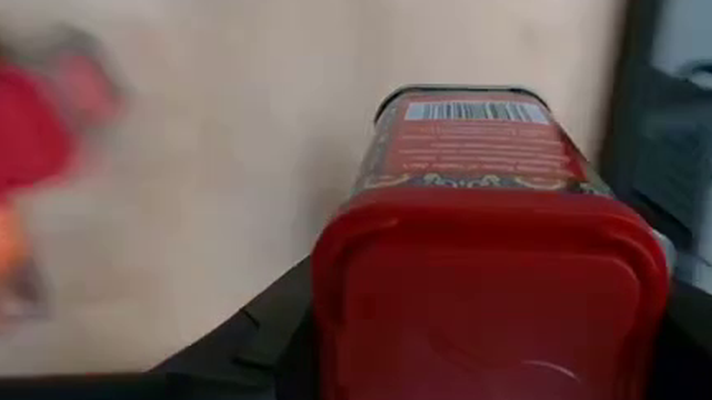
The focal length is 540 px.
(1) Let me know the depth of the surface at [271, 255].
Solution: Approx. 344 millimeters.
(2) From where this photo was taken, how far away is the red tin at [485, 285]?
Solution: Approx. 66 millimeters.
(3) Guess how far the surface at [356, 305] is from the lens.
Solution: Approx. 69 millimeters.
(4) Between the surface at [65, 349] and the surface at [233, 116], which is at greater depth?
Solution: The surface at [65, 349].
